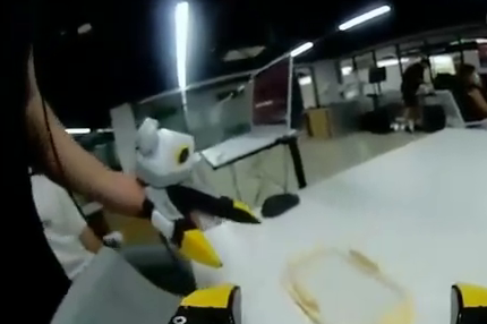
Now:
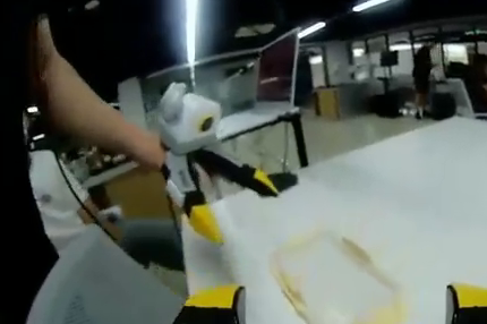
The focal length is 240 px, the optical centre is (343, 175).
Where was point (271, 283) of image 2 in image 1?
[283, 296]
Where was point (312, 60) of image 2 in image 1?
[301, 81]
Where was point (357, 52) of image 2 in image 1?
[345, 70]
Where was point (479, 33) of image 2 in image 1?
[464, 42]
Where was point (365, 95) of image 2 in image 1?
[356, 113]
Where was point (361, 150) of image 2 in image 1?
[358, 167]
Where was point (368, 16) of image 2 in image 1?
[355, 33]
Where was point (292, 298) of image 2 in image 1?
[307, 308]
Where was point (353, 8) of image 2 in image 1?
[340, 26]
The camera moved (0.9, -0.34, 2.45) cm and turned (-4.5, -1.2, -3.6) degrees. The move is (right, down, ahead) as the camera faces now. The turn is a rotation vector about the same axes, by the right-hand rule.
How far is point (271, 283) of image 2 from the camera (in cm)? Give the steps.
Same point in image 1: (283, 296)
Lens distortion: too large to triangulate
Estimated depth ~ 27.9 cm
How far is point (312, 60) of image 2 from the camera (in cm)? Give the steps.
Same point in image 1: (301, 81)
Lens distortion: too large to triangulate
Estimated depth ~ 496.4 cm
